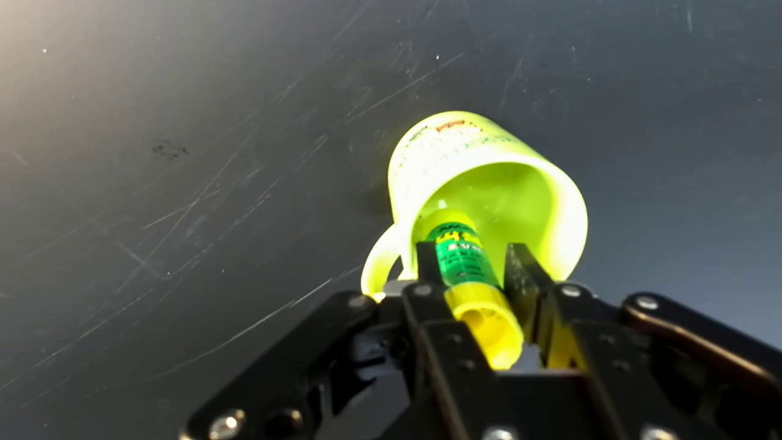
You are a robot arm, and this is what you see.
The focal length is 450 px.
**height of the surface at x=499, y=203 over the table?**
1.1 inches.

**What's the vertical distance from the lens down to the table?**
10.7 inches.

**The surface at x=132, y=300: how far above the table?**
0.0 inches.

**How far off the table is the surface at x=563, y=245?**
3.7 inches.

